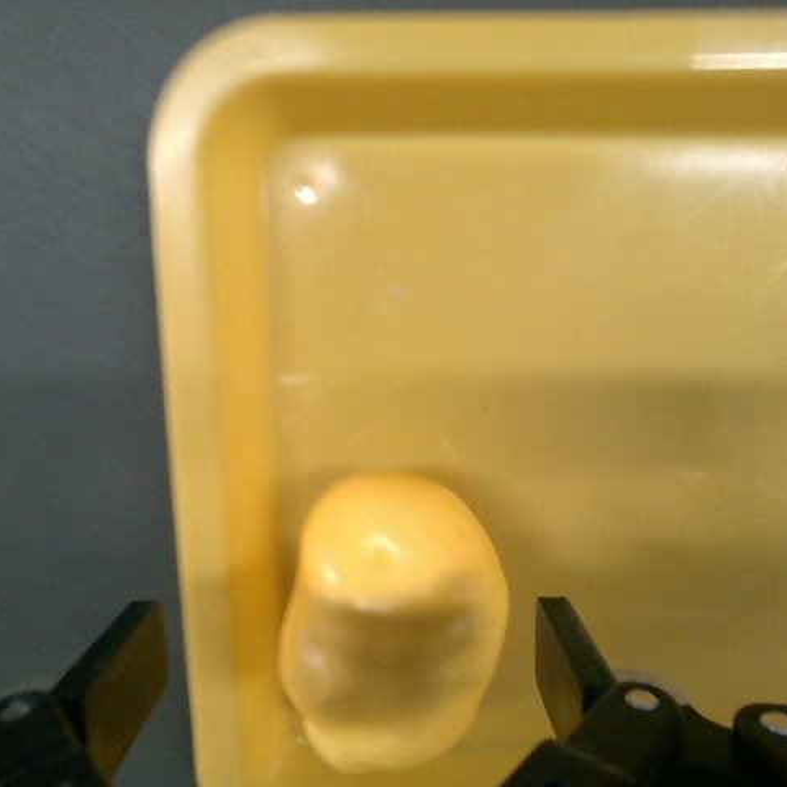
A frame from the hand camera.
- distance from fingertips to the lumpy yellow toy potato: 0.022 m
